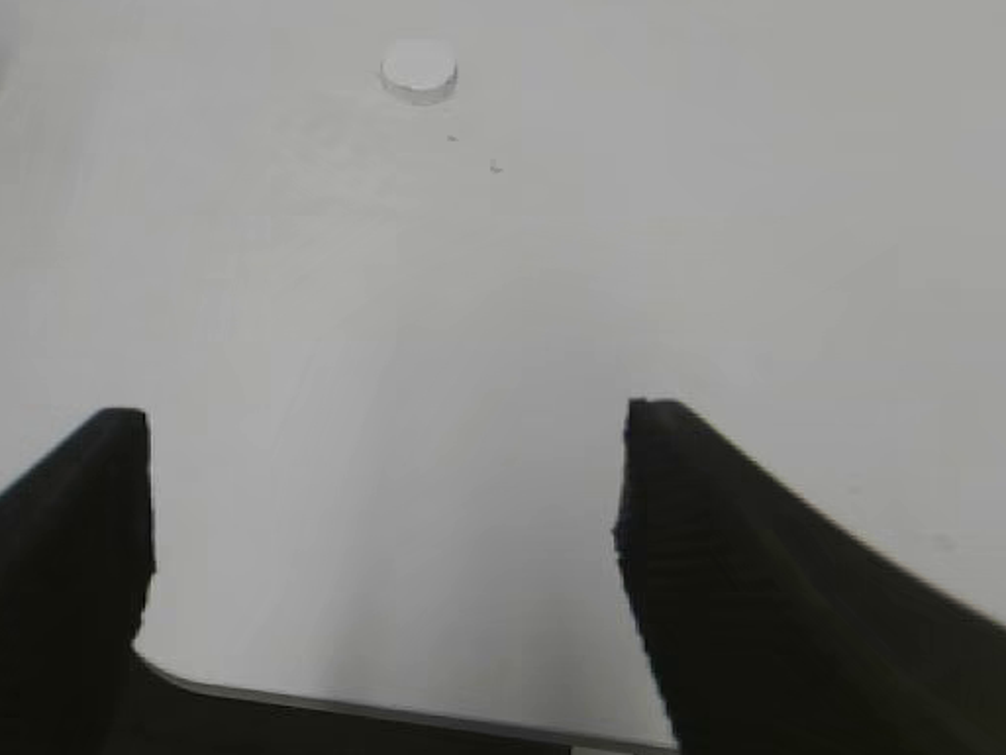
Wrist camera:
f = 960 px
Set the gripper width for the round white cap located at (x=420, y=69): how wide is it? Around 3.9 cm, I'd say.
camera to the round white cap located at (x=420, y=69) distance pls I'd estimate 50.2 cm.
